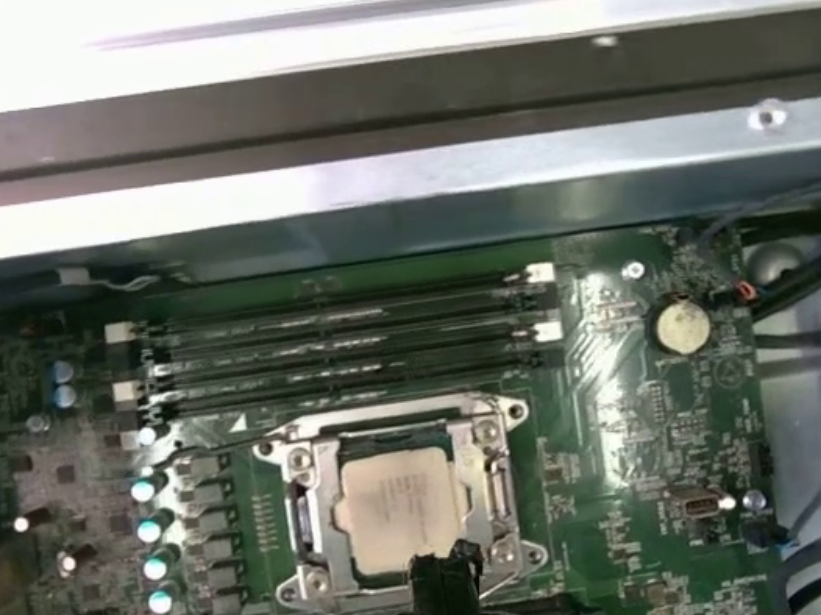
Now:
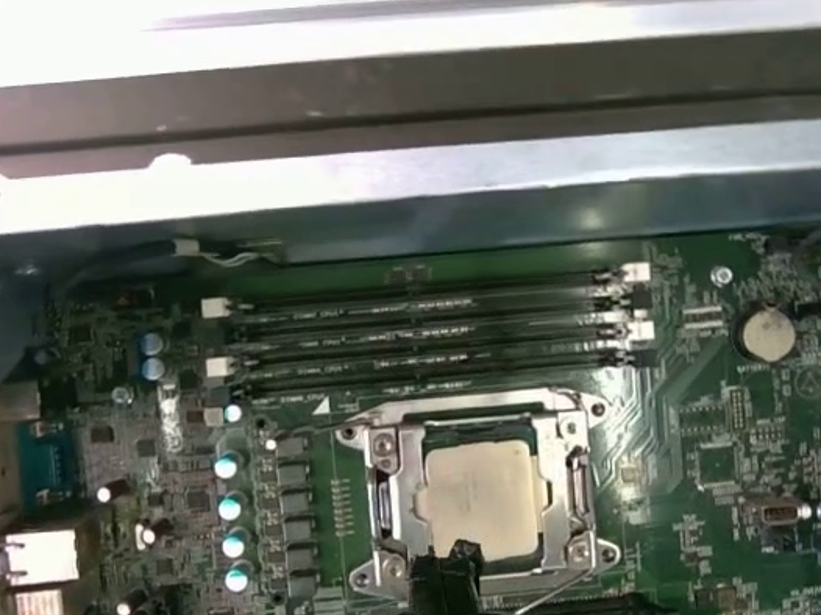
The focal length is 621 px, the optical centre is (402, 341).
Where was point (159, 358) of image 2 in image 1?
[71, 385]
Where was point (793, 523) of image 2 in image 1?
[717, 515]
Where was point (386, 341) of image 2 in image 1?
[298, 354]
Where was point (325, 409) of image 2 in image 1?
[242, 426]
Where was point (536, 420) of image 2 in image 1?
[451, 426]
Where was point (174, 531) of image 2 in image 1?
[97, 556]
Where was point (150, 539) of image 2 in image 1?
[70, 566]
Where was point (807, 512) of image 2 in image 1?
[730, 503]
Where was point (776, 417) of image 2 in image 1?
[697, 409]
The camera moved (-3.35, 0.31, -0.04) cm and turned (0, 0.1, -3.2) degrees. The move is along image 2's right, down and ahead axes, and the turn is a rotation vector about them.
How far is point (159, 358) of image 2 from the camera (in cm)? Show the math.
Match in image 1: (71, 385)
Lens distortion: small
With the camera's turn undone = (71, 385) rotated by (0, -0.1, 3.2) degrees = (68, 366)
Disparity in x = 68 - 159 = -91 px
Pixels from centre = 68 - 402 = -334 px
Depth = (focal length · move right - pixels from centre · move ahead) / disparity = (621 · (-3.35) - (-334) · (-0.04)) / (-91) = (-2080.35 - 13.36) / (-91) = -2093.71 / (-91) = 23.0 cm
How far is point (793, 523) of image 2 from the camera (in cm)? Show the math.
Match in image 1: (717, 515)
Lens distortion: small
With the camera's turn undone = (717, 515) rotated by (0, -0.1, 3.2) degrees = (705, 532)
Disparity in x = 705 - 793 = -88 px
Pixels from centre = 705 - 402 = 303 px
Depth = (focal length · move right - pixels from centre · move ahead) / disparity = (621 · (-3.35) - 303 · (-0.04)) / (-88) = (-2080.35 - (-12.12)) / (-88) = -2068.23 / (-88) = 23.5 cm
